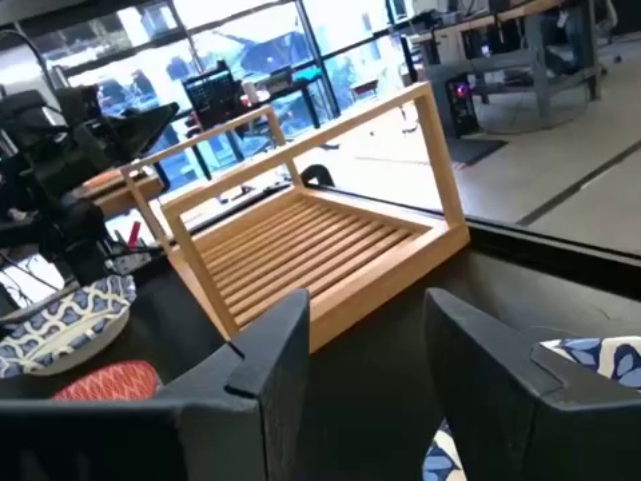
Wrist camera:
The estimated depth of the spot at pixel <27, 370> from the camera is 20.1in.
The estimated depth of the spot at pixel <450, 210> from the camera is 17.3in.
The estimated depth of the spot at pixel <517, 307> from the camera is 13.6in.
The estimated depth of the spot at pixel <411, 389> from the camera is 12.3in.
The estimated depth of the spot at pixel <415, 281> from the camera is 17.1in.
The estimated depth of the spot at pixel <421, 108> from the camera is 15.5in.
